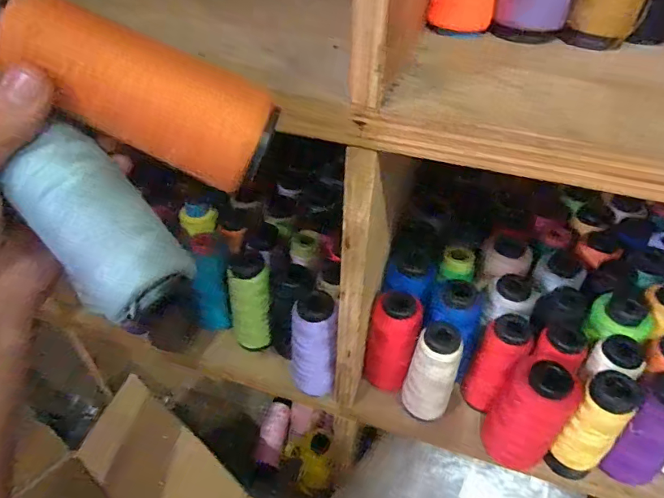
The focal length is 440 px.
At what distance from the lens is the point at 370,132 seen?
239mm

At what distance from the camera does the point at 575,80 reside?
0.271 metres

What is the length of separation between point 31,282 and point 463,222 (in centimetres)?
37.2

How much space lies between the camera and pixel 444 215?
455mm

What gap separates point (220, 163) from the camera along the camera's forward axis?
0.744 feet

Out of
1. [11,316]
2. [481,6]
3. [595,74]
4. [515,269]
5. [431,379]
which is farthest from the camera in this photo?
[515,269]

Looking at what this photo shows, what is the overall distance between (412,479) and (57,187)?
47.7cm

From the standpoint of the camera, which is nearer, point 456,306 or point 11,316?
point 11,316

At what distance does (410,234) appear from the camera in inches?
17.38

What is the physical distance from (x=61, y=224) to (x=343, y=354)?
25.8 centimetres

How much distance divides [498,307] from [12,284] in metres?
0.364

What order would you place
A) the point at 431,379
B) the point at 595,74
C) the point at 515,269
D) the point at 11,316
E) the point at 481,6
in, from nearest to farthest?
the point at 11,316, the point at 595,74, the point at 481,6, the point at 431,379, the point at 515,269

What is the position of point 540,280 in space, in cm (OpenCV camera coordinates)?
(20.3, 3.0, 43.0)

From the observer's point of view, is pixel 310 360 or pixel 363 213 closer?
pixel 363 213

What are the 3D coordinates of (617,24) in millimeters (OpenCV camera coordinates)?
(195, -154, 301)

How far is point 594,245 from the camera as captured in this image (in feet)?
1.528

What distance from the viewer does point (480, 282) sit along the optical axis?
422 mm

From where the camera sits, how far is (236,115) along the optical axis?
22.3 cm

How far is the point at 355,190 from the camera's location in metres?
0.268

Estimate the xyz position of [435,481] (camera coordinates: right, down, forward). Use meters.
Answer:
(0.114, 0.257, 0.490)

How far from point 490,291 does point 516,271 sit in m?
0.042

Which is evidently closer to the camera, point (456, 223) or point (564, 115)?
point (564, 115)

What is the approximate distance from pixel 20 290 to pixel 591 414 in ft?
1.299
